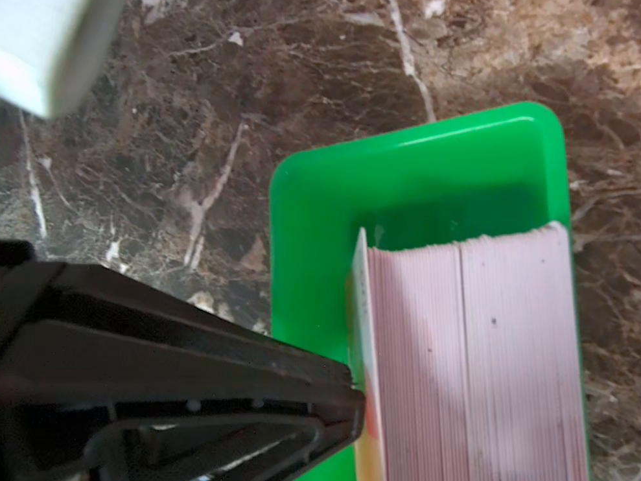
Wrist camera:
est. distance the point at (338, 393) to the green tray at pixel (420, 139) = 7 cm
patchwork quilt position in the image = not in frame
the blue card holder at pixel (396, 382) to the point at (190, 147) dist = not in view
